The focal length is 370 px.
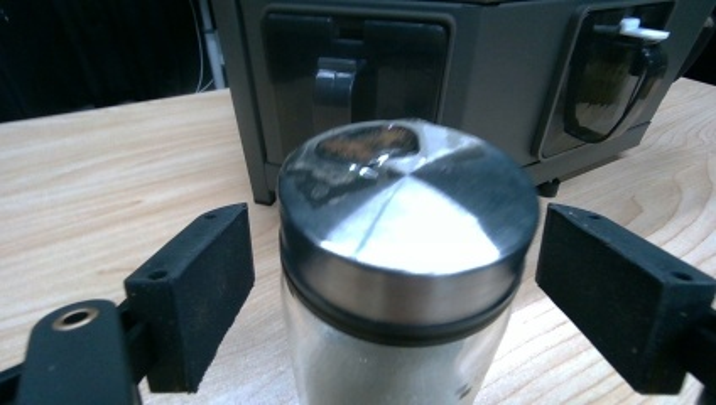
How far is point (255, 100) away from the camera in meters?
0.152

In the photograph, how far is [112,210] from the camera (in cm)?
18.2

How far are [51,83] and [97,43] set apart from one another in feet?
0.884

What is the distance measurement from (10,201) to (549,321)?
9.85 inches

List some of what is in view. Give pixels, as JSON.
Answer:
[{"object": "glass jar", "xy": [406, 253]}]

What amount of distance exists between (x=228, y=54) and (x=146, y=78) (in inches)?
79.25

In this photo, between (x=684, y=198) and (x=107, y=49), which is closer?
(x=684, y=198)

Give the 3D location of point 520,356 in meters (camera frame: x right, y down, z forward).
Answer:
(0.047, 0.045, 0.106)

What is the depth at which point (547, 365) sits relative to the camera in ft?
0.340

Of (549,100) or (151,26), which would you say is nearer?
(549,100)

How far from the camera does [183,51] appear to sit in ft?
5.885

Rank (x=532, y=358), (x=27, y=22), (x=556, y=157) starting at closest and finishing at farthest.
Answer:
(x=532, y=358)
(x=556, y=157)
(x=27, y=22)

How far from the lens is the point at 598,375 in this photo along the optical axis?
0.332 feet

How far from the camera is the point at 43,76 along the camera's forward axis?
1459 millimetres

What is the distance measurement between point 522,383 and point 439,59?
97mm

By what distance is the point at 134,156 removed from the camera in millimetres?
222

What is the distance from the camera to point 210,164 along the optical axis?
0.711ft

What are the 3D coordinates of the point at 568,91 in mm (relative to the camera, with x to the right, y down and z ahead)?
(83, -44, 144)
